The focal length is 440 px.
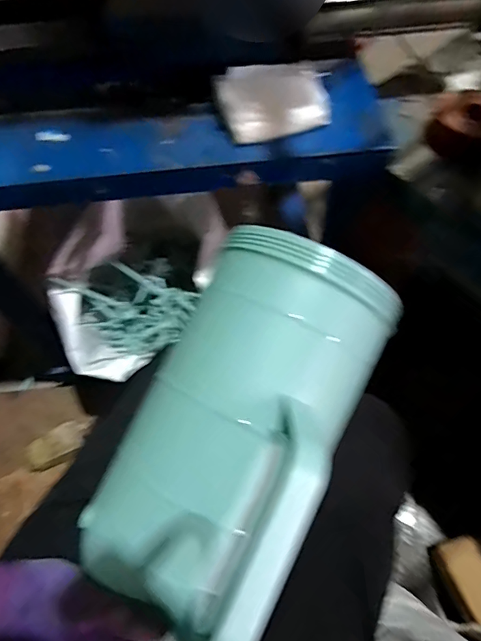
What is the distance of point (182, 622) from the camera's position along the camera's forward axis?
27.5 cm

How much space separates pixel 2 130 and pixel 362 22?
1.563 feet

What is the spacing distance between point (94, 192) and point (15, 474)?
25.68 inches

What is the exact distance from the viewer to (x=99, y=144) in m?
0.56

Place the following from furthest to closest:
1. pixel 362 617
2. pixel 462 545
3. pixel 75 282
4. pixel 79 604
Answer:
pixel 462 545 → pixel 75 282 → pixel 362 617 → pixel 79 604

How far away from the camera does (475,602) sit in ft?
2.71

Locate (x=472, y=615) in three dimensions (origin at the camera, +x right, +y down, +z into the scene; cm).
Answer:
(42.9, 54.6, 81.9)

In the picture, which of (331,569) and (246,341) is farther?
(331,569)

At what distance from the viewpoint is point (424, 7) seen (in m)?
0.55

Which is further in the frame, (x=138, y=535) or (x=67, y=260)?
(x=67, y=260)

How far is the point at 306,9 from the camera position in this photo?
0.52 meters

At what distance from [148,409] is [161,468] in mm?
49

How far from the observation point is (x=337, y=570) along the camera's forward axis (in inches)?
14.83

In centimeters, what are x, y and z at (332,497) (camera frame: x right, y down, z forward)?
(8.1, 15.6, 39.0)

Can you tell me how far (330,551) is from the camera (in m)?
0.38

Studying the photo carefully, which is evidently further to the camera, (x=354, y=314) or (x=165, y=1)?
(x=165, y=1)

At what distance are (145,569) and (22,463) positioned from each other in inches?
29.38

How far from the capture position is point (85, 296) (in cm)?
76.7

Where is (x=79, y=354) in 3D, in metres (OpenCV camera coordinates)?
(-0.269, 0.056, 0.742)

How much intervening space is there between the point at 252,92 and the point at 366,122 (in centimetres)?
15.5

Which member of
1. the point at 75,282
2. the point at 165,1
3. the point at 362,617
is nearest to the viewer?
the point at 362,617

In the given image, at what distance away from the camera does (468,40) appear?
0.72m

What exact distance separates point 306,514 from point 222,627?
75 mm
